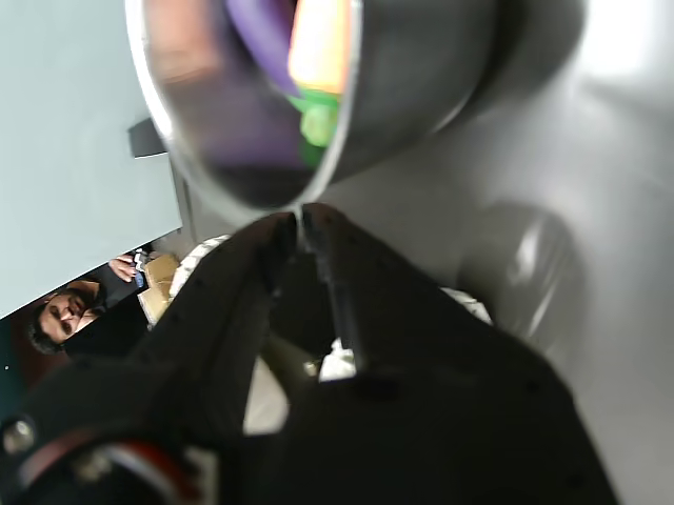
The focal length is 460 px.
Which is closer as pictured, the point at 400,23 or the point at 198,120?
the point at 400,23

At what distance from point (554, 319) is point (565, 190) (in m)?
0.07

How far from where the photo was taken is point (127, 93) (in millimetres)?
449

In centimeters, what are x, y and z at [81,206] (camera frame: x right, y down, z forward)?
(-29.4, -5.9, 48.0)

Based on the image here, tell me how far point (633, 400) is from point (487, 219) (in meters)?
0.13

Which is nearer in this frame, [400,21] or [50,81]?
[400,21]

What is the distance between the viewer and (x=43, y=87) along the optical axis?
0.38m

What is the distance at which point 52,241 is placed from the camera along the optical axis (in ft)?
1.55

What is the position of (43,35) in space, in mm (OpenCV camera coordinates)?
(-298, -233, 346)

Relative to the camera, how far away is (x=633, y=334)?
0.555 ft

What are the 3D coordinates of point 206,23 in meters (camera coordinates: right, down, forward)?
(-0.079, -0.155, 0.261)

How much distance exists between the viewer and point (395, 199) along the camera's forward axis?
27.5 centimetres

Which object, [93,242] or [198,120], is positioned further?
[93,242]

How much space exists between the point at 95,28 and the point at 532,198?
450 mm

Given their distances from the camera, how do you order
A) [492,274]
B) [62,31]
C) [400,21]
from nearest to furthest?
[400,21], [492,274], [62,31]

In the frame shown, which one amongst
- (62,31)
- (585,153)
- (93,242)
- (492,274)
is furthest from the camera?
(93,242)

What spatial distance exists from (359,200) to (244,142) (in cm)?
8.7

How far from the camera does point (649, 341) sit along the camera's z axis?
0.533ft

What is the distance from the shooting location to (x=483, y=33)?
155mm

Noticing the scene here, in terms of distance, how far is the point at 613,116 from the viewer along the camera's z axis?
145 millimetres

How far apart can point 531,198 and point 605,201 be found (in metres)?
0.04

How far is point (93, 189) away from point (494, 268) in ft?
1.49

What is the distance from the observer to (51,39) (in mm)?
355
